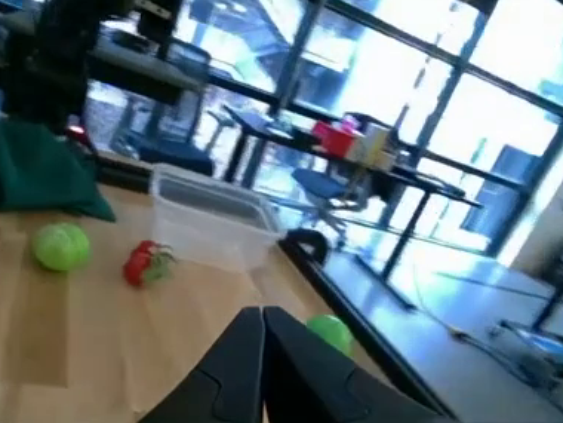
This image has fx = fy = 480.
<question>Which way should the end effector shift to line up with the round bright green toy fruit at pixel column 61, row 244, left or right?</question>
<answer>left</answer>
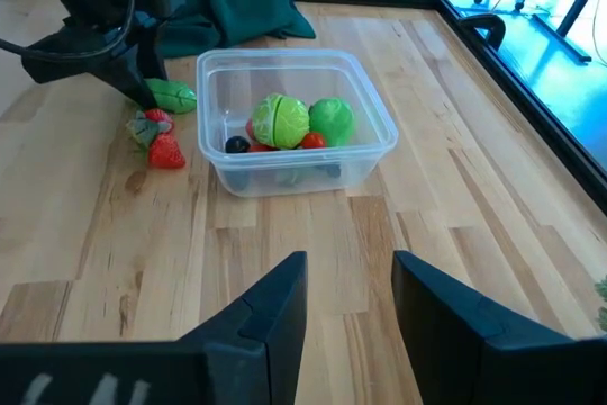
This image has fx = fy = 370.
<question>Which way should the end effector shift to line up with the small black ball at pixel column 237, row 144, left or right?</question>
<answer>left</answer>
